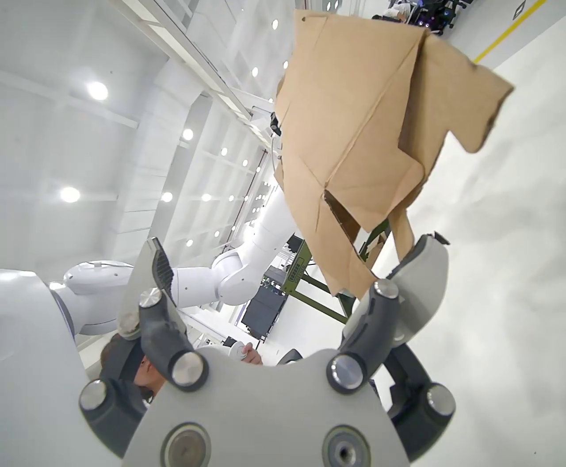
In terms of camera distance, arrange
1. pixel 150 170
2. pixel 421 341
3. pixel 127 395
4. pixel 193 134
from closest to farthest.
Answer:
pixel 127 395
pixel 421 341
pixel 150 170
pixel 193 134

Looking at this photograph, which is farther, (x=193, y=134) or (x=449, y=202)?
(x=193, y=134)

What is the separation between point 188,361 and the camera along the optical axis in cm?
5.7

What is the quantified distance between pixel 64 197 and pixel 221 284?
432.8cm

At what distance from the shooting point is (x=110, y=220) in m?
3.947

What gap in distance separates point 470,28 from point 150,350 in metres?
3.311

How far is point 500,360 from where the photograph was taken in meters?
0.166

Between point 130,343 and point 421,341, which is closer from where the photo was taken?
point 130,343

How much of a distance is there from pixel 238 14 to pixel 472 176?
5681 millimetres

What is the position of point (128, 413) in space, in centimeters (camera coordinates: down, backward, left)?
(5.6, -5.8, 4.5)

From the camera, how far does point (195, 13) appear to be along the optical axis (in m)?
3.354

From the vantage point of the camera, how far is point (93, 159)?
331.4 centimetres

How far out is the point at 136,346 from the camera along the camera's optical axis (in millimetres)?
77

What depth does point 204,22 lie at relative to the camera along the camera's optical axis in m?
3.561

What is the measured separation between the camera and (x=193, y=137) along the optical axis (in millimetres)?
4916

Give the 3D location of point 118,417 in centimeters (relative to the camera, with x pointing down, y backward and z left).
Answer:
(5.5, -5.5, 4.7)

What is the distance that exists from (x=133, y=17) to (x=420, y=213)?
15.736ft

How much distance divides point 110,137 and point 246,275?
172.42 inches

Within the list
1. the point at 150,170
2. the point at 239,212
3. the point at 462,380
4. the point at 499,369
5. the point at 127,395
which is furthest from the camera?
the point at 239,212

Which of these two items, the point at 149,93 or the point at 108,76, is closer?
the point at 108,76

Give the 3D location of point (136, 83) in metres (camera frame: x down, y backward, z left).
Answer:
(-2.490, -3.439, 2.479)

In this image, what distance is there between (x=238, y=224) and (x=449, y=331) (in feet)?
24.378

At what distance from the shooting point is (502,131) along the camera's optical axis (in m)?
0.273
